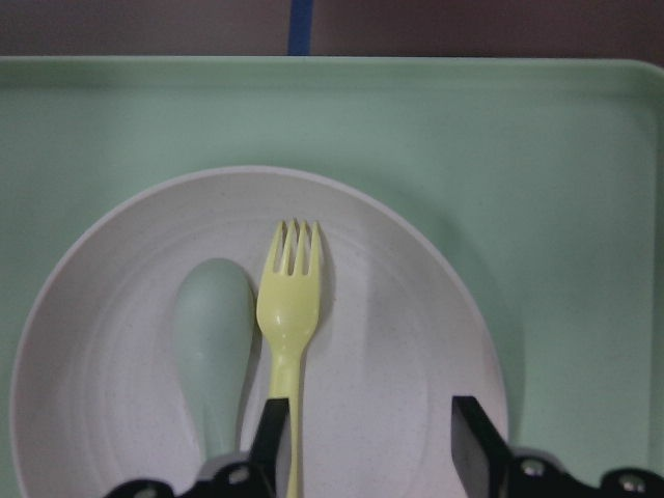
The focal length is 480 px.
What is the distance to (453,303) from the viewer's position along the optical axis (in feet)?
0.617

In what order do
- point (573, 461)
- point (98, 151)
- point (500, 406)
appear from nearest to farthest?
1. point (500, 406)
2. point (573, 461)
3. point (98, 151)

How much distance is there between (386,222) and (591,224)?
0.090 metres

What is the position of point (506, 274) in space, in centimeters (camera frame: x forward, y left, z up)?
(20.8, -7.5, -1.0)

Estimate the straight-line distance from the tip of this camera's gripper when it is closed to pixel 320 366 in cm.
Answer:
5.5

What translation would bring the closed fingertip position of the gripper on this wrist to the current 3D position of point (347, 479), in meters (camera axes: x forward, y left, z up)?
(0.047, 0.006, -0.041)

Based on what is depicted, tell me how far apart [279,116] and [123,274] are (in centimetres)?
9.9

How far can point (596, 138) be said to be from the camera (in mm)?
205

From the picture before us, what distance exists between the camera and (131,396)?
0.218m

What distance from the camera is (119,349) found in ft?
0.715

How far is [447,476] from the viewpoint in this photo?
19.6 cm

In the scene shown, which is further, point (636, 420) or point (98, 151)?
point (98, 151)

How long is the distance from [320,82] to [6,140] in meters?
0.155

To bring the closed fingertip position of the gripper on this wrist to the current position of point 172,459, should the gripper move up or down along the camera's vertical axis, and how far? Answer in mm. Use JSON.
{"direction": "down", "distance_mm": 36}

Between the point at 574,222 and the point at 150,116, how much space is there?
19.6 cm

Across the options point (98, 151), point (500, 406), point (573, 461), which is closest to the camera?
point (500, 406)

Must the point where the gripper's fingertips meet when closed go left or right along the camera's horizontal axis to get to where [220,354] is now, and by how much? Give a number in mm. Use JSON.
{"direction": "left", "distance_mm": 59}

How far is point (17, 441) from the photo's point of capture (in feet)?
0.652

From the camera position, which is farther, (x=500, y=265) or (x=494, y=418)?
(x=500, y=265)

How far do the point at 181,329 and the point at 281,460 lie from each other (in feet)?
0.290

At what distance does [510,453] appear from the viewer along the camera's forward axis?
0.388 feet

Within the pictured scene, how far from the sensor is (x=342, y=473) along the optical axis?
208 millimetres

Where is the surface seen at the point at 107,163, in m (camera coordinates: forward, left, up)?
(0.228, 0.107, 0.041)

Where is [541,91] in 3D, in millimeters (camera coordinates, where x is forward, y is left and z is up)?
(208, -90, 69)

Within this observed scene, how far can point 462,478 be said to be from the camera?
0.493ft

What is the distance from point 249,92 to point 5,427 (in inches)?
7.74
